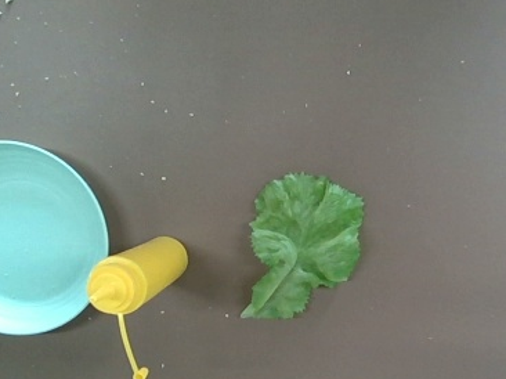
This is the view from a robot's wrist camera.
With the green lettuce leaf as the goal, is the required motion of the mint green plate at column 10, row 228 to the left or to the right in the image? Right
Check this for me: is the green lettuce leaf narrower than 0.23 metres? Yep
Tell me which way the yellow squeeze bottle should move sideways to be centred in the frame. Right
